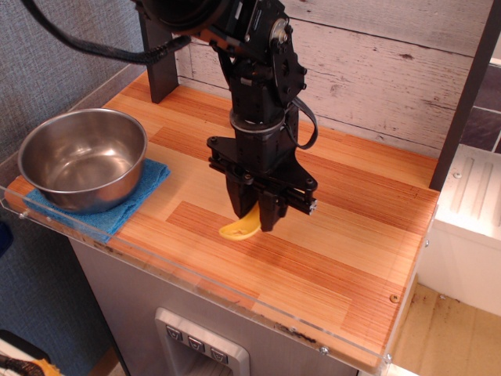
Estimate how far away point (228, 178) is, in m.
0.385
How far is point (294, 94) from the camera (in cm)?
32.8
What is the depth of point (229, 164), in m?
0.389
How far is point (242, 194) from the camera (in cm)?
39.9
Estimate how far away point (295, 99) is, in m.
0.333
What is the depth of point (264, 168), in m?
0.355
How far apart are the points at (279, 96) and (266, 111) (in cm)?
1.5
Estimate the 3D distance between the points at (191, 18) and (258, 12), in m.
0.054
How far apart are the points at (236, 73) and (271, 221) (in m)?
0.129
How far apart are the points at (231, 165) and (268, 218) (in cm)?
5.3
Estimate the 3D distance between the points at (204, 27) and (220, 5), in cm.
1.2
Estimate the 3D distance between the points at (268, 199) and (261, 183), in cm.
1.7
